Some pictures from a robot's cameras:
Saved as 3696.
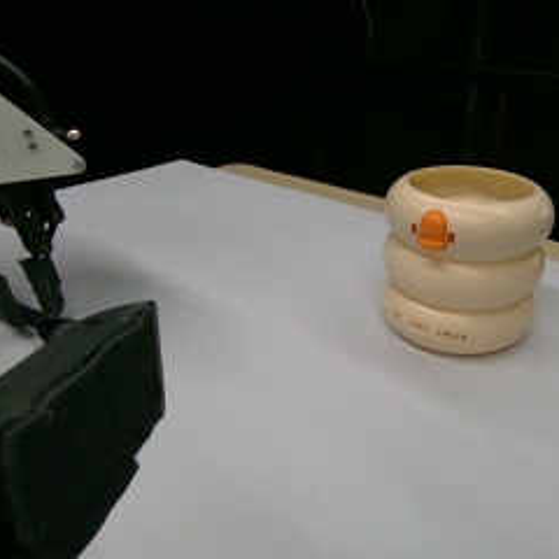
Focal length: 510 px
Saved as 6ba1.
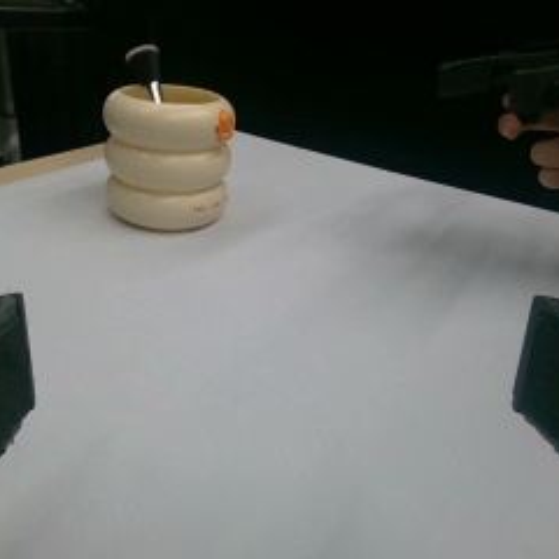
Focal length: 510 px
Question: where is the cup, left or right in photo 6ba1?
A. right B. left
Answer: B. left

